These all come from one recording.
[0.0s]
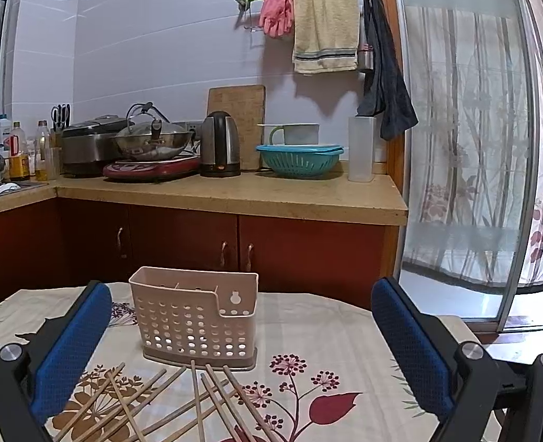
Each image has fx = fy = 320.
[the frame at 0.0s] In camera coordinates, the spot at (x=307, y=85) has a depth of 118 centimetres.
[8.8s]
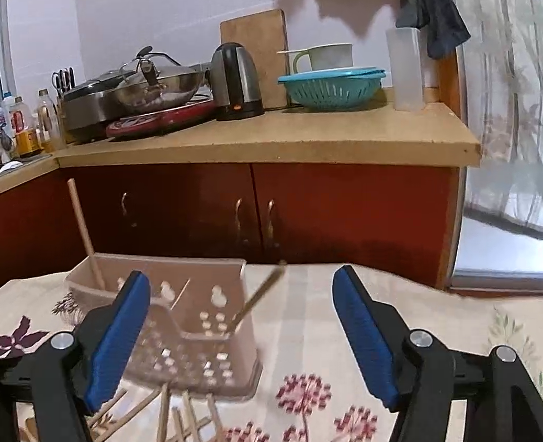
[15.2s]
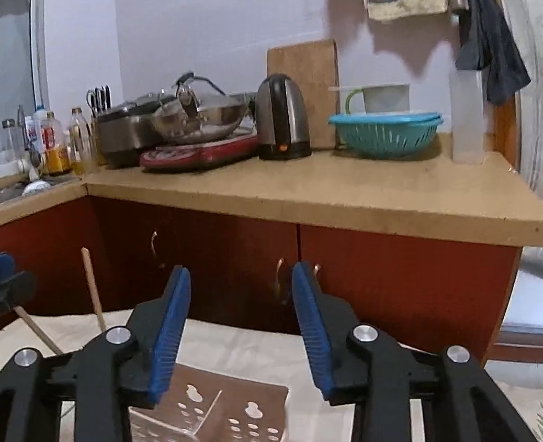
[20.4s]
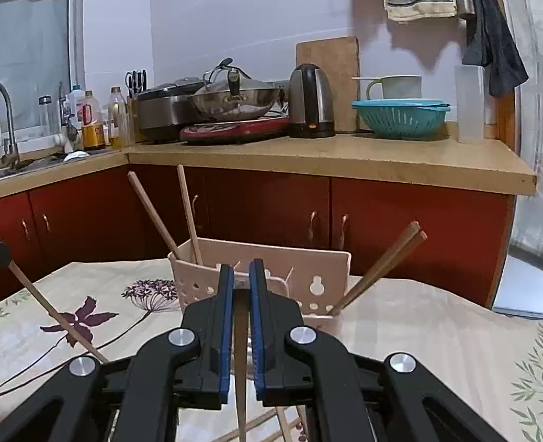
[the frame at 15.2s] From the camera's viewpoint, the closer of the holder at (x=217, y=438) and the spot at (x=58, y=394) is the spot at (x=58, y=394).
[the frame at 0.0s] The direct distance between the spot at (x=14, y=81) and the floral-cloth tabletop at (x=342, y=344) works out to 177 centimetres.
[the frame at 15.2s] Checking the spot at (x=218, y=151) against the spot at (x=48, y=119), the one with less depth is the spot at (x=218, y=151).
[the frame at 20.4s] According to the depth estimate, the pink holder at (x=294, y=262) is 34 centimetres from the camera.
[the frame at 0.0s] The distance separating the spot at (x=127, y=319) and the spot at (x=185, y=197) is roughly 36 centimetres.
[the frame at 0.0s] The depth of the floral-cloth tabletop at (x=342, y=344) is 52 centimetres.
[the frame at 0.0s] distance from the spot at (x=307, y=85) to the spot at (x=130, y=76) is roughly 89 centimetres
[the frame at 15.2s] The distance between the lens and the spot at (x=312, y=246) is 53 centimetres.
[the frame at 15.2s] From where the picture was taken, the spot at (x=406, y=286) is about 46 centimetres away.
